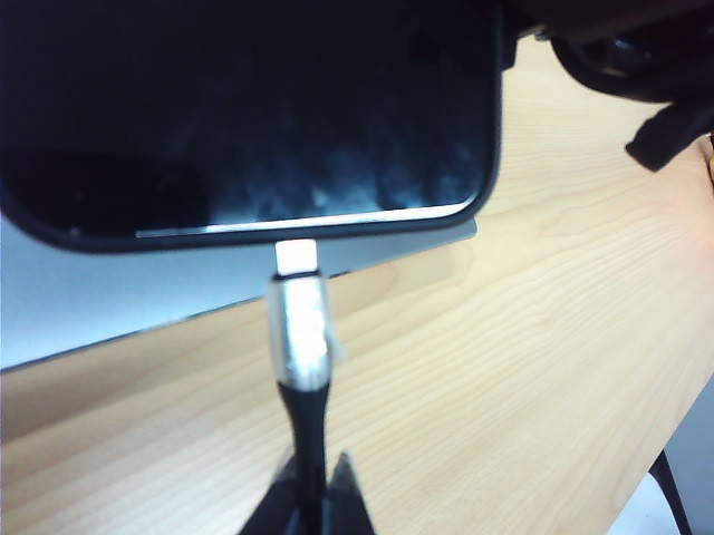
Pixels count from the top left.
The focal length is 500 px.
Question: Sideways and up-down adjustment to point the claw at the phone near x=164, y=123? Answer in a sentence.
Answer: To face the phone near x=164, y=123 head-on, the hand should translate 0.017 meters left and 0.064 meters up.

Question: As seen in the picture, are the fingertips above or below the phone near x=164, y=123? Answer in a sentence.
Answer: In the picture, the fingertips are below the phone near x=164, y=123.

